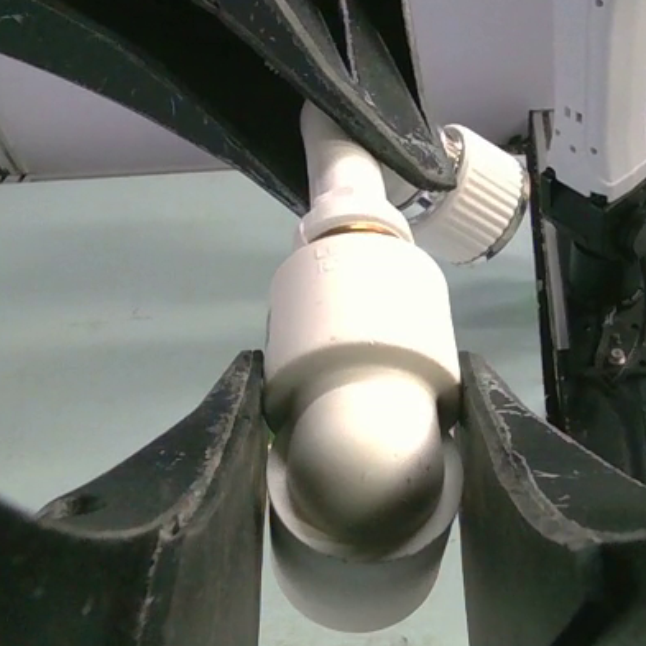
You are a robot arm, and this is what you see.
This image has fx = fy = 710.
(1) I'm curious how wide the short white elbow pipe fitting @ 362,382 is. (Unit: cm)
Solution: Somewhere near 3.3 cm.
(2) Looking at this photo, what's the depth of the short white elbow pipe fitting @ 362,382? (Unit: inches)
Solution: I'd estimate 4.6 in.
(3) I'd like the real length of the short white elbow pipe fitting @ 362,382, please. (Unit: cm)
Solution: I'd say 10.6 cm.
